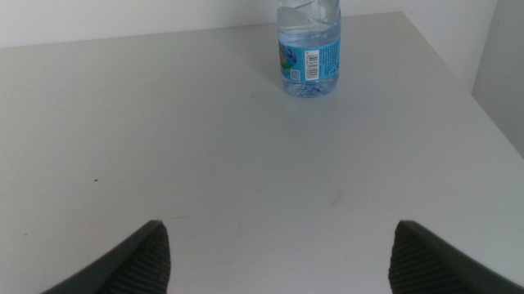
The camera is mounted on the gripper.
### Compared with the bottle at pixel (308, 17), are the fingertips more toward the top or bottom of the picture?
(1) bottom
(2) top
1

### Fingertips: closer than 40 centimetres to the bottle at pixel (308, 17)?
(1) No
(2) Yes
2

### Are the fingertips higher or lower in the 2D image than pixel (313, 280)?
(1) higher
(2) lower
1

